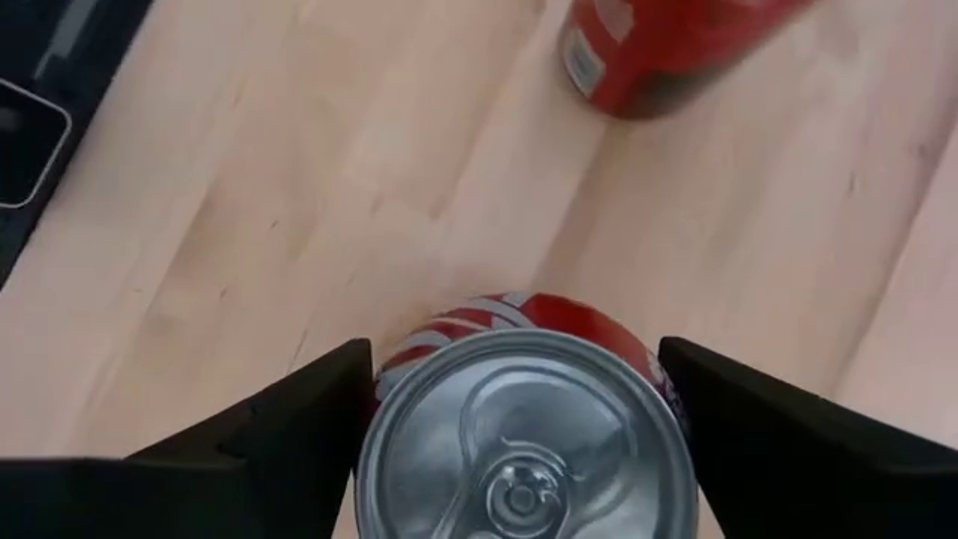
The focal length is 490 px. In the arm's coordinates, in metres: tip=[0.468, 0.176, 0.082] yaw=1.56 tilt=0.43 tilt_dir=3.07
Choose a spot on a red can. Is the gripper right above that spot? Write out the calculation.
Red can: at (524, 434)
Where the gripper would land: (521, 355)
Gap right in the picture: about -0.003 m
Gap up in the picture: about -0.009 m
Picture right, in the arm's axes = (cos(yaw), sin(yaw)) = (cos(1.56), sin(1.56)) = (0.011, 1.000)
Picture up, in the arm's axes = (-sin(yaw), cos(yaw)) = (-1.000, 0.011)
Move = gap right * picture right + gap up * picture up = -0.003 * (0.011, 1.000) + (-0.009) * (-1.000, 0.011) = (0.009, -0.003) m
Target = tip + move = (0.468, 0.176) + (0.009, -0.003) = (0.477, 0.173) m
Length of the move = sqrt(0.009^2 + (-0.003)^2) = 0.009 m
Lined up (within 0.02 m)? 0.009 < 0.02, so yes
